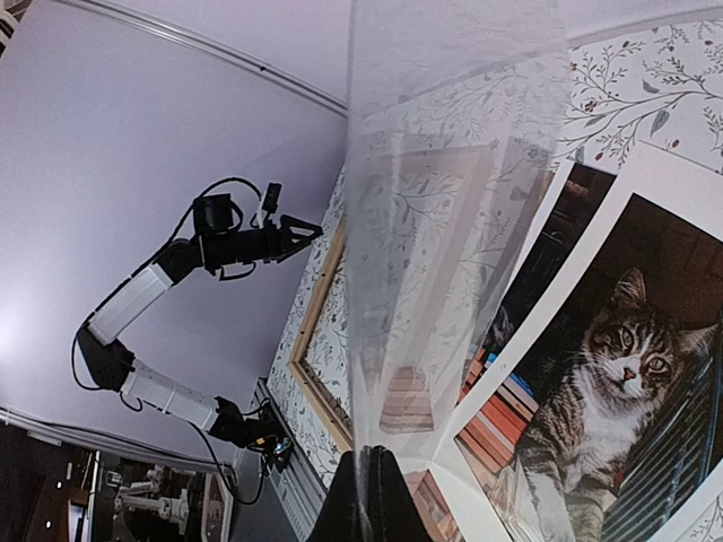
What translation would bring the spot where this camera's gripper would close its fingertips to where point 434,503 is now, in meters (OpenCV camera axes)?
(0.076, 0.204, 0.271)

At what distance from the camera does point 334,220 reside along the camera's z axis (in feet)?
2.790

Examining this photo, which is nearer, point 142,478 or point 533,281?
point 533,281

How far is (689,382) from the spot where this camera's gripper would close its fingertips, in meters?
0.256

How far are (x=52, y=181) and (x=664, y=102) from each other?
3.484 ft

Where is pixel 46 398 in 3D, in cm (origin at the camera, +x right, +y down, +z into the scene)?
(-79.3, 32.4, 70.0)

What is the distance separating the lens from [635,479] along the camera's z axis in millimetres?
207

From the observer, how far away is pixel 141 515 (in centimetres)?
115.3

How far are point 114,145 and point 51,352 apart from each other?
0.517 metres

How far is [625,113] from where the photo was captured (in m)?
0.303

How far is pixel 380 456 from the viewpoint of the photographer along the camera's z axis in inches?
3.38

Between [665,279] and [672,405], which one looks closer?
[672,405]

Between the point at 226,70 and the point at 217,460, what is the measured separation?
1.022 metres

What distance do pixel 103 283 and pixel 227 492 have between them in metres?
0.626

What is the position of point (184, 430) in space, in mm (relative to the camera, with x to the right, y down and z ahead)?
(-472, 428, 882)

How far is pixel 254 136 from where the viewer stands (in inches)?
33.89

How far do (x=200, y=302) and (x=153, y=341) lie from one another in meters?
0.155

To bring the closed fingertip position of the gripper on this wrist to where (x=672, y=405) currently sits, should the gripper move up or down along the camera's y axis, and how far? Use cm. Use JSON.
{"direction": "down", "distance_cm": 4.7}

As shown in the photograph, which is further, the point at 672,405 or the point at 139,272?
the point at 139,272

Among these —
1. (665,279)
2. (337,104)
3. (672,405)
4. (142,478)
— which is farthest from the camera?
(142,478)

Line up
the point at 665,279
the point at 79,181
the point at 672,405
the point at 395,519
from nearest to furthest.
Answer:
1. the point at 395,519
2. the point at 672,405
3. the point at 665,279
4. the point at 79,181

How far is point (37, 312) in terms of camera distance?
26.60 inches

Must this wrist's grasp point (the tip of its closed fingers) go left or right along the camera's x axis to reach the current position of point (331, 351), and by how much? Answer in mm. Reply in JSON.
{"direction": "left", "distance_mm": 58}

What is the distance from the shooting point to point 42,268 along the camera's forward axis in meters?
0.671

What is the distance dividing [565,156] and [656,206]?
127mm

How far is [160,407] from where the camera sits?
2.012 feet

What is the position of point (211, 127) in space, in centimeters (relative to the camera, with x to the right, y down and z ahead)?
(-35.4, -33.1, 81.1)
